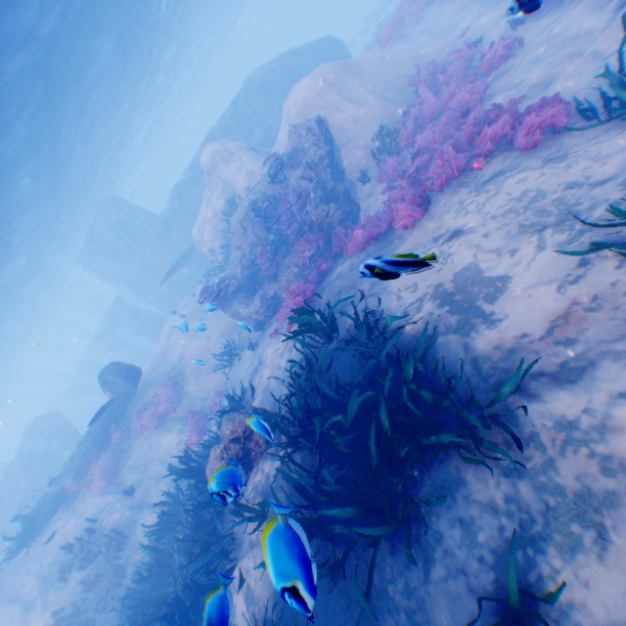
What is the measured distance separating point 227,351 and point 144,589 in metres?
8.61

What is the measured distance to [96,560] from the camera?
1145cm

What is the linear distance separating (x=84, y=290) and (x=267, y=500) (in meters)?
75.9

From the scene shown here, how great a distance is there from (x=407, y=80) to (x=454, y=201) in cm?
945

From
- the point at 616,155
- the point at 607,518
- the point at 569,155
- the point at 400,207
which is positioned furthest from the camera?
the point at 400,207

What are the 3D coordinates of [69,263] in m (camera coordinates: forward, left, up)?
(39.78, 30.89, 6.28)

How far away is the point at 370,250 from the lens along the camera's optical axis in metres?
8.88

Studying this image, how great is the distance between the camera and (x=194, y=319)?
17500mm

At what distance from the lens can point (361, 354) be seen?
604 centimetres

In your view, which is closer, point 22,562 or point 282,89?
point 22,562

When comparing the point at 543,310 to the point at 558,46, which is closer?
the point at 543,310

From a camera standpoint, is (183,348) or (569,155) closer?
(569,155)

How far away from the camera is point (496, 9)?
39.0ft

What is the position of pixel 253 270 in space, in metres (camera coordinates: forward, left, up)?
(14.15, 2.67, 1.92)

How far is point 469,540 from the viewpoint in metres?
3.89

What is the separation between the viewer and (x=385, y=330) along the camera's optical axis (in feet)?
20.9

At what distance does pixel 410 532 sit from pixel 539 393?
8.43 feet

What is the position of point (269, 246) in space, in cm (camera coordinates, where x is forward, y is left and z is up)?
(1211, 168, 255)

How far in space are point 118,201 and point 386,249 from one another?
2996 cm

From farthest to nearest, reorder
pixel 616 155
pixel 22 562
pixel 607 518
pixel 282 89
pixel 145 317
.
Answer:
pixel 145 317 > pixel 282 89 > pixel 22 562 > pixel 616 155 > pixel 607 518

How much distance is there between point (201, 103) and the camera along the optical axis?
59.2m

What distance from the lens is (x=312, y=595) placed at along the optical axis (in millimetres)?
2109

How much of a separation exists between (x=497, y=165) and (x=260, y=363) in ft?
27.4
